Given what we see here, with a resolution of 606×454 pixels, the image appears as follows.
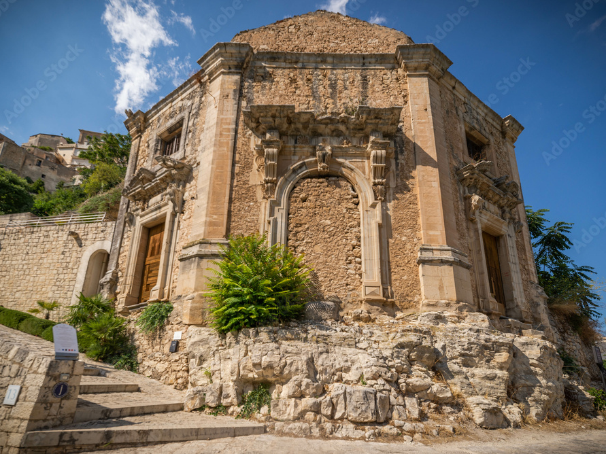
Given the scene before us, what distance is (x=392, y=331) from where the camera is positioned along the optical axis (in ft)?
23.7

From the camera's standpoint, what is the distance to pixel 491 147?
12.6 m

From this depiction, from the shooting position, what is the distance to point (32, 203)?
99.3ft

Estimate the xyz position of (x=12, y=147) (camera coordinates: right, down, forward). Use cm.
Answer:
(-3173, -866, 4147)

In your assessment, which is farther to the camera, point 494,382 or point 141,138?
point 141,138

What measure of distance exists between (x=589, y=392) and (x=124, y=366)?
11279mm

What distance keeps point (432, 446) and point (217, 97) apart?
9352 millimetres

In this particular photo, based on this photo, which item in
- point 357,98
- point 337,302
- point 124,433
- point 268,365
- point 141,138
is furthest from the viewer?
point 141,138

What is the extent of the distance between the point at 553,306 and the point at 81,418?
12.9m

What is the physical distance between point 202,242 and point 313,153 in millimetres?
3524

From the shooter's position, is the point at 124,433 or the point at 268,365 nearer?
the point at 124,433

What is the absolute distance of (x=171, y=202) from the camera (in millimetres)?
10221

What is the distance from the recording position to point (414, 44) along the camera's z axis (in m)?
10.3

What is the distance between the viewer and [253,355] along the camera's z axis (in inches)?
252

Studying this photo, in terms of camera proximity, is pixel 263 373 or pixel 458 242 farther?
pixel 458 242

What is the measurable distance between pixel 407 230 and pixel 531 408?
13.9 feet

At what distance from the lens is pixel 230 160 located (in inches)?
377

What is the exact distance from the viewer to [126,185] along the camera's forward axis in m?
12.3

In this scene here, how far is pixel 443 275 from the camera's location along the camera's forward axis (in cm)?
843

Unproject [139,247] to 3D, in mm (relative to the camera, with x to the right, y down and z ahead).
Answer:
(-4814, 592, 11139)

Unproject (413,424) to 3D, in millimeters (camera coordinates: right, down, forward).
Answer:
(1723, 3068, 5794)

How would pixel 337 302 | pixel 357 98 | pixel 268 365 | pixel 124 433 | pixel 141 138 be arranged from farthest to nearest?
pixel 141 138, pixel 357 98, pixel 337 302, pixel 268 365, pixel 124 433

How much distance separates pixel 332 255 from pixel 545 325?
693cm
